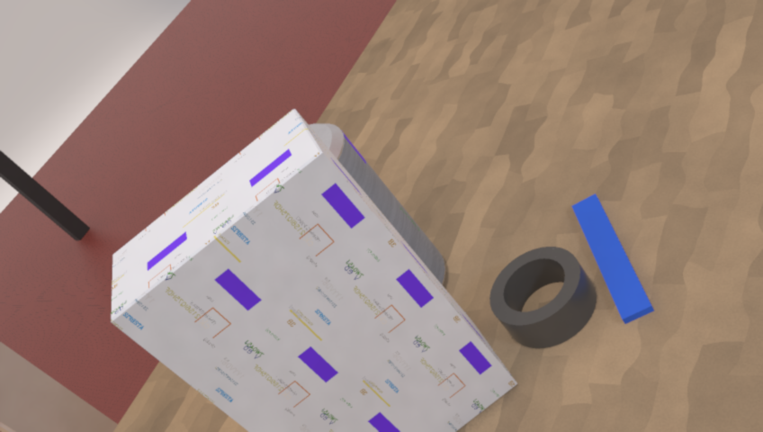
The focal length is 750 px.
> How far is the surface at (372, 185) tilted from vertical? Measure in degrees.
0
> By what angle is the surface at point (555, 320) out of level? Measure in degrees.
90
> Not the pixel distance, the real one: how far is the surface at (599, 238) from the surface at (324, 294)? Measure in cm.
16
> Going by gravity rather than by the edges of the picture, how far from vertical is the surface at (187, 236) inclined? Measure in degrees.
90
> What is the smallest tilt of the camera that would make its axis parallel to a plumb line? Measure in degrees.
59
